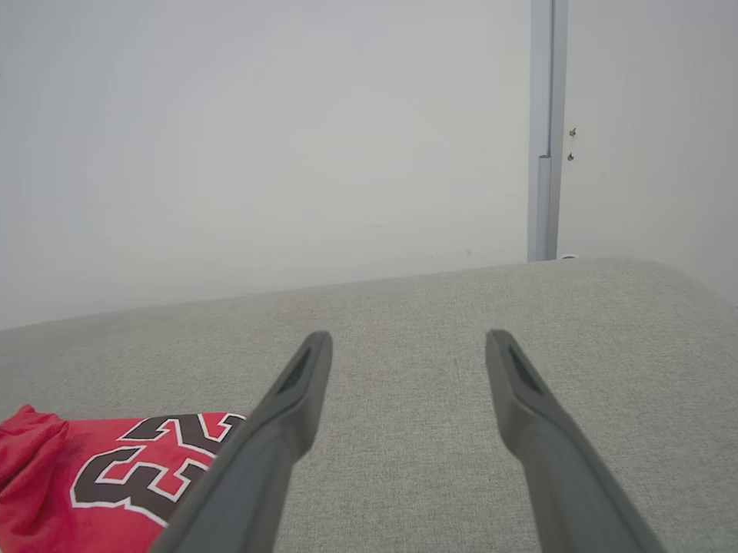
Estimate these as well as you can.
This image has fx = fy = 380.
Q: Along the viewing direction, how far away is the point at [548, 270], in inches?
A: 17.0 in
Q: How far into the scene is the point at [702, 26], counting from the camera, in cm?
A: 50.0 cm
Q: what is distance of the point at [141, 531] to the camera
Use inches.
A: 7.9 in
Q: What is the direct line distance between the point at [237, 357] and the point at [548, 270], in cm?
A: 35.2 cm
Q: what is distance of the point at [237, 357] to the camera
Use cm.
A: 37.1 cm
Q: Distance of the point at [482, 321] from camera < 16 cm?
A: no
